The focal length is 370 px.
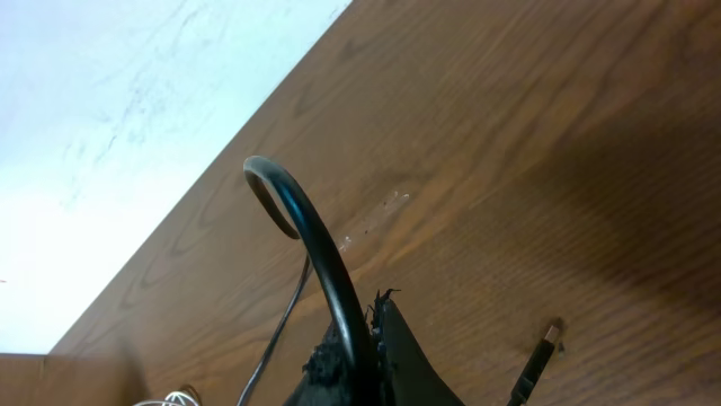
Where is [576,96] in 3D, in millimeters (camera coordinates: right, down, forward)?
(139, -67, 230)

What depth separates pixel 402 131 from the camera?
32.7 cm

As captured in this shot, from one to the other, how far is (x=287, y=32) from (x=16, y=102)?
36.1 cm

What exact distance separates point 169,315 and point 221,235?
0.490 ft

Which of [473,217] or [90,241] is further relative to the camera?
[90,241]

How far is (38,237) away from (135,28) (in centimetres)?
45.7

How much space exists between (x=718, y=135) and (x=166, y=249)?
2.222ft

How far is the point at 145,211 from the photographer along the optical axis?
2.152ft

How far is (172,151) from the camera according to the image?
0.574 m

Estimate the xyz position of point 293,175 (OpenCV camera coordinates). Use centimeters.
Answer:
(-7.4, -3.0, 42.5)

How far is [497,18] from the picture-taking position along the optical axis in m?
0.296

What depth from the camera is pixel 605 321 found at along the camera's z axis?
18.2 cm

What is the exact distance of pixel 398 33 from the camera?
0.379 metres

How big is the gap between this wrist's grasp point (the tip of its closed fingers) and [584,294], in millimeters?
156

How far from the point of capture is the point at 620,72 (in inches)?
8.53

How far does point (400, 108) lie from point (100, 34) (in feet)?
1.235

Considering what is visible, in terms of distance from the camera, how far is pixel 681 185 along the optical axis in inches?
7.08

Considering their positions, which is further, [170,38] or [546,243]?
[170,38]

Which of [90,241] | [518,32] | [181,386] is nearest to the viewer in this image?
[518,32]

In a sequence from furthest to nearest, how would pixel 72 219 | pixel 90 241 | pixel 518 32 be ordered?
pixel 90 241 → pixel 72 219 → pixel 518 32

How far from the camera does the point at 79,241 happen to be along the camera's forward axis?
2.222 ft

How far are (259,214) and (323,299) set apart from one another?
167 mm

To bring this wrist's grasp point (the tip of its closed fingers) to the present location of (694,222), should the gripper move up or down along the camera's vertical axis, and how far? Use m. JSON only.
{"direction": "up", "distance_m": 0.025}

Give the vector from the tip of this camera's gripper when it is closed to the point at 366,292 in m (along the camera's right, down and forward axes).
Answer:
(0.008, 0.038, 0.199)

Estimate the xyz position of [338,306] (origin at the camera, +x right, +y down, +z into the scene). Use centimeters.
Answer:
(-0.4, 2.2, 7.5)

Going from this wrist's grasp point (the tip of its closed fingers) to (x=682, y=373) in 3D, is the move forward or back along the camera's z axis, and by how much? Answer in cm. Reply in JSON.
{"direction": "forward", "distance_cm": 6.4}
